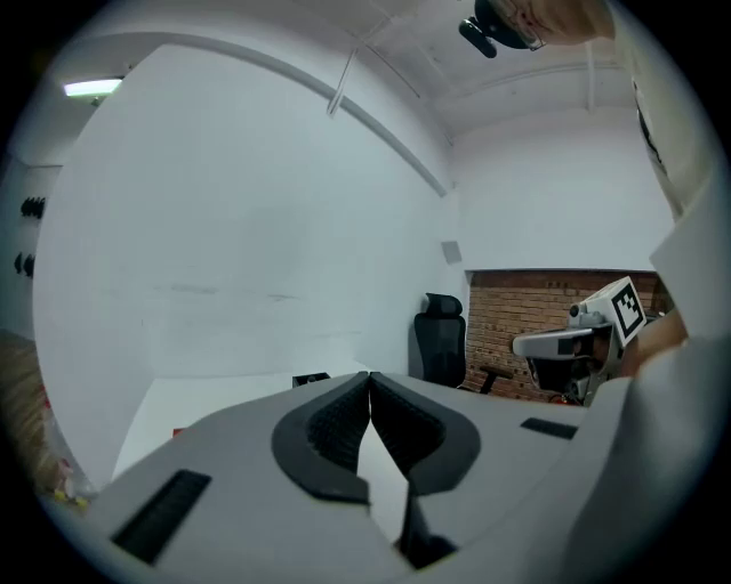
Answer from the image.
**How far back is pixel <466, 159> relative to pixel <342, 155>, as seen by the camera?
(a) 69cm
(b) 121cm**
a

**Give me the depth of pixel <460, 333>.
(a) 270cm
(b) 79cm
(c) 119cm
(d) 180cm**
c

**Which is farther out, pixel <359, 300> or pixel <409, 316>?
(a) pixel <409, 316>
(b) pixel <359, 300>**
a

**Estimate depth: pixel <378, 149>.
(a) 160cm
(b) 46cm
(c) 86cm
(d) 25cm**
c

